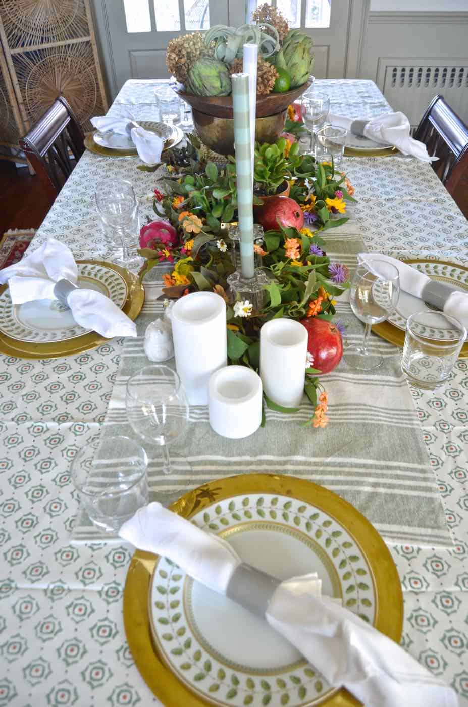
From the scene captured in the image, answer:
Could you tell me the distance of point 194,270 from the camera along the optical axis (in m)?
0.95

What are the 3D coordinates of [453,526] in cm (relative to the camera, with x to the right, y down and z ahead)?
(25, 20, 64)

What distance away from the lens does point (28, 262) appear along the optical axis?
102 centimetres

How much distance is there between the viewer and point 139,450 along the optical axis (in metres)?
0.69

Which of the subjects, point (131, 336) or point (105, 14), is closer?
point (131, 336)

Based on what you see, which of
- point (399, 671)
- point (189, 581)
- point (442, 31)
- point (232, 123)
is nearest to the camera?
point (399, 671)

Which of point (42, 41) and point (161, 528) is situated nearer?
point (161, 528)

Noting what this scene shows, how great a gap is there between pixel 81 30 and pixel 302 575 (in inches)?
118

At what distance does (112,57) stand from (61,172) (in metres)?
1.52

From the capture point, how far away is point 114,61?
2863mm

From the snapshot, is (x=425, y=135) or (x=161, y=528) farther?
(x=425, y=135)

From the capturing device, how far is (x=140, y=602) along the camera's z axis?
1.85 feet

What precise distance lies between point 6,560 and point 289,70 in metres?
0.99

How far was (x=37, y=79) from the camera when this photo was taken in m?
2.74

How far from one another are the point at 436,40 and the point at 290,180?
2.18 metres

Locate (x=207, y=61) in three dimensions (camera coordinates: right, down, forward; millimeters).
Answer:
(-49, -536, 1022)

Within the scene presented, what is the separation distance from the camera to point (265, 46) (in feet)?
3.59

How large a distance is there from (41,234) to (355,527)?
36.6 inches

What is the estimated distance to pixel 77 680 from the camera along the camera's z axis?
52 cm

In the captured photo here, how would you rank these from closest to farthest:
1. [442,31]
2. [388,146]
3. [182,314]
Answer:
[182,314] → [388,146] → [442,31]

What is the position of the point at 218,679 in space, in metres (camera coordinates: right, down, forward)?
(-0.01, 0.29, 0.50)

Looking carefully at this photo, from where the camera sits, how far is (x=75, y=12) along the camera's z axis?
8.90 ft

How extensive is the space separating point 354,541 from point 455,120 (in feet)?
4.44
